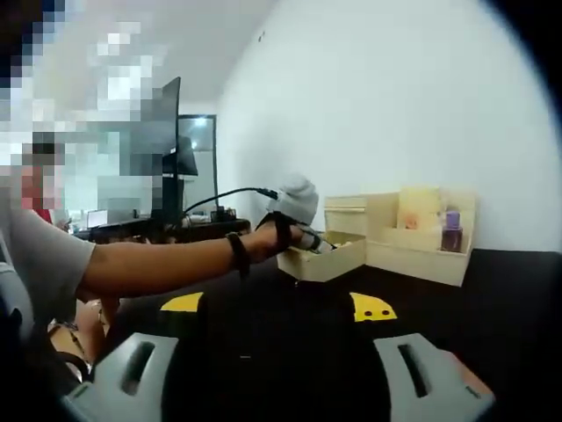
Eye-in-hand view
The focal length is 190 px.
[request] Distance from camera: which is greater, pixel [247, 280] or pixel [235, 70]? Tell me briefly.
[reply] Farther: pixel [235, 70]
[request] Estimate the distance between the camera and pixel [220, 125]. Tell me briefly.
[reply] 220.4cm or so.
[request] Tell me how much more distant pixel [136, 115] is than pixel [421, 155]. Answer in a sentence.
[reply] I'd say 32.8cm.
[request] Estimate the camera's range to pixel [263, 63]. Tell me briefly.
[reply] 106.6cm from the camera.
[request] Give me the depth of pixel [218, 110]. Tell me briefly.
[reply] Somewhere near 231.3cm.
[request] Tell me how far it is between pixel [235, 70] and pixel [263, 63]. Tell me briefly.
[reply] Roughly 81.6cm in a straight line.
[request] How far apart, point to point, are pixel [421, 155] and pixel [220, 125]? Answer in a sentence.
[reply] I get 237.3cm.
